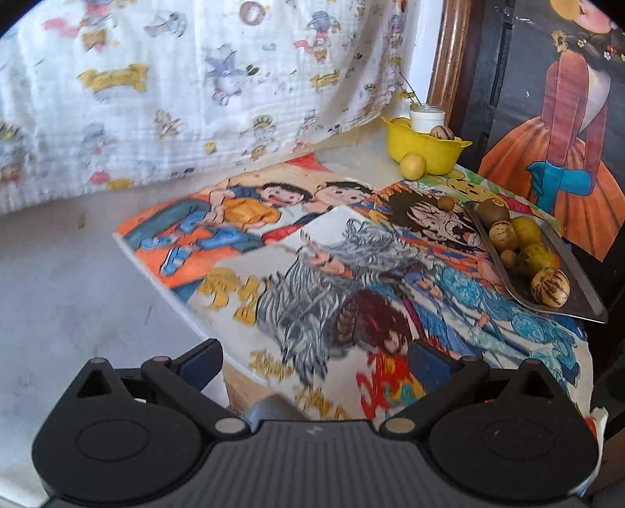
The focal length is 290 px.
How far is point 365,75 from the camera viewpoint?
0.47 m

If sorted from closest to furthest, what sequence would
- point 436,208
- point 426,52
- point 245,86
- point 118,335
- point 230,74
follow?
point 118,335
point 230,74
point 245,86
point 436,208
point 426,52

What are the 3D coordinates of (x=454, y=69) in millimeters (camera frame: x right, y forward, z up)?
(364, 554, 524)

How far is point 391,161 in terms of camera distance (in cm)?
63.0

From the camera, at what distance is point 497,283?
30.4 cm

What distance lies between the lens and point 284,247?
29.7 centimetres

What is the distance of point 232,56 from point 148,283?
259 mm

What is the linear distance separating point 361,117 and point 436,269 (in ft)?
1.27

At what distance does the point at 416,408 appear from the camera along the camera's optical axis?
6.6cm

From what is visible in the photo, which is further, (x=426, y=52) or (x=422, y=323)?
(x=426, y=52)

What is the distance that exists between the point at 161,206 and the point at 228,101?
150mm

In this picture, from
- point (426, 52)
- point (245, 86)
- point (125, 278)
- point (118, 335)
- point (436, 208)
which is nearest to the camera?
point (118, 335)

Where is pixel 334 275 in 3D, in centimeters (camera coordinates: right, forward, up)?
(1.9, 27.1, -0.4)

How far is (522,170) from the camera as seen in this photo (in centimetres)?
73.5

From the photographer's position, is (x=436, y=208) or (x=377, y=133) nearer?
(x=436, y=208)

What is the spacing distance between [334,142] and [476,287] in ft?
1.33

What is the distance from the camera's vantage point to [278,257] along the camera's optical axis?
27.8 centimetres

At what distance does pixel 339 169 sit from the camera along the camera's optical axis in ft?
1.75

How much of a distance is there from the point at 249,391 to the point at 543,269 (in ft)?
1.13

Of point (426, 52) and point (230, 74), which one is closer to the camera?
point (230, 74)

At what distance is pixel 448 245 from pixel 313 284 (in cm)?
21.5

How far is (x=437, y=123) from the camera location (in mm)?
523

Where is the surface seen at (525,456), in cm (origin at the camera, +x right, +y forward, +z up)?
(4.1, 3.6, -3.6)
